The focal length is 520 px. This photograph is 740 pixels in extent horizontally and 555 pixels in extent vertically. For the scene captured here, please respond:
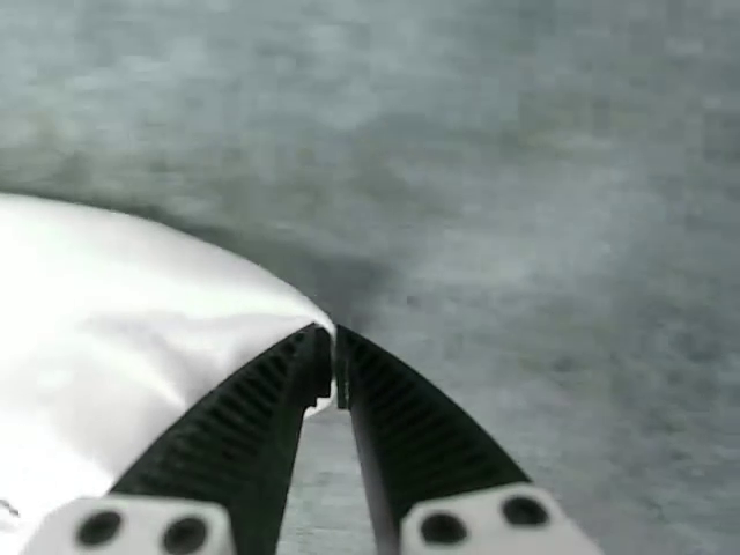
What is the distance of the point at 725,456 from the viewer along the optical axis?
18.1cm

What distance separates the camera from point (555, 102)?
0.120 metres

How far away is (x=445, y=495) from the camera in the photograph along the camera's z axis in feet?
0.271

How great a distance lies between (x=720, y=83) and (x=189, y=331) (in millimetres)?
145

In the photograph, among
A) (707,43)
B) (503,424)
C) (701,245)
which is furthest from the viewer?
(503,424)

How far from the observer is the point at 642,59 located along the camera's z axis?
11.5 cm

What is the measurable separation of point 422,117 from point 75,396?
125mm

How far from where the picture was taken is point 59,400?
0.504ft

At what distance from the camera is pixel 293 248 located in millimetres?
145

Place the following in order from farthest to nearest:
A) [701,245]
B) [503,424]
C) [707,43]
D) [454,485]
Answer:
[503,424]
[701,245]
[707,43]
[454,485]

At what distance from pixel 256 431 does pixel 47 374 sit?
9.2cm

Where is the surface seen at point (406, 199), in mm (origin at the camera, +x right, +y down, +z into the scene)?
(11, -18, 134)

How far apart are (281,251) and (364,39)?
59 millimetres

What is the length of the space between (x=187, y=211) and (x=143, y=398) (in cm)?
5.6

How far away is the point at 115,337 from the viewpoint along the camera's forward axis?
5.88 inches

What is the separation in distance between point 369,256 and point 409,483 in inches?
2.77

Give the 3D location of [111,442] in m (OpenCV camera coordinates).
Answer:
(-0.073, 0.050, 0.153)

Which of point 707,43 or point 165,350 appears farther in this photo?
point 165,350

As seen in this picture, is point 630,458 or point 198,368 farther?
point 630,458

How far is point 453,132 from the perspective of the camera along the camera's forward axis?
12.4cm

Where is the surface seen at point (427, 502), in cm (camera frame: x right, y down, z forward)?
(1.0, 3.6, 8.1)

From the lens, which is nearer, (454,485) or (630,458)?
(454,485)

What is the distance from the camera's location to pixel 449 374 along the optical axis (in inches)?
6.63
